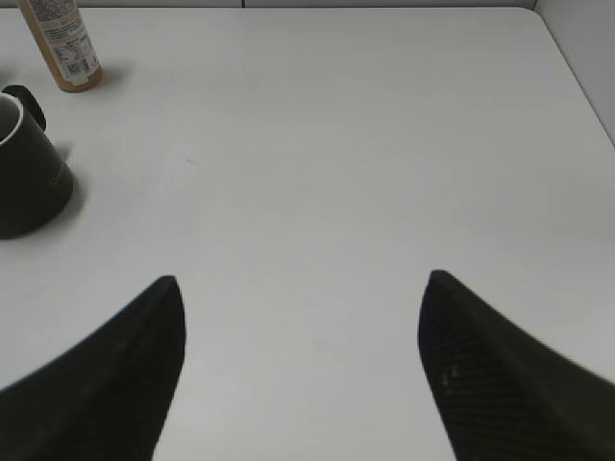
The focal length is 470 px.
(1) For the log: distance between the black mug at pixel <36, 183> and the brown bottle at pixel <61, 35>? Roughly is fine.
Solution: 19 centimeters
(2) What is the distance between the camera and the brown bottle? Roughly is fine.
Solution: 47 centimeters
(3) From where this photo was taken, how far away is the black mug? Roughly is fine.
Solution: 38 centimeters
